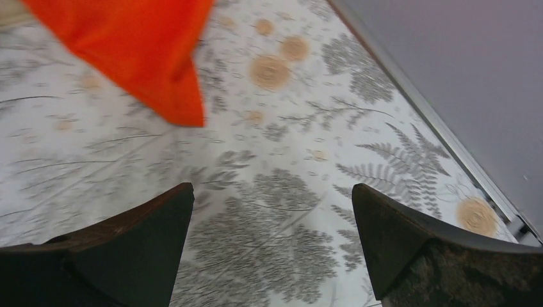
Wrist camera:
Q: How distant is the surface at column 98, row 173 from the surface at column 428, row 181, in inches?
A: Approximately 11.1 inches.
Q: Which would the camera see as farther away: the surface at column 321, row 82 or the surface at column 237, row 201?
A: The surface at column 321, row 82.
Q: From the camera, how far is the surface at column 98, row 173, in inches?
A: Approximately 8.3 inches.
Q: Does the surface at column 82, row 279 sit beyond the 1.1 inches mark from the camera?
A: Yes.
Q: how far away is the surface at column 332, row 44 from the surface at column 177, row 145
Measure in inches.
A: Approximately 7.5 inches.
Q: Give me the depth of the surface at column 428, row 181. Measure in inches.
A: Approximately 10.2 inches.
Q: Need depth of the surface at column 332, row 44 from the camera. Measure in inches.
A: Approximately 11.5 inches.
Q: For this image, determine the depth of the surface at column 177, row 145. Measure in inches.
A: Approximately 9.0 inches.
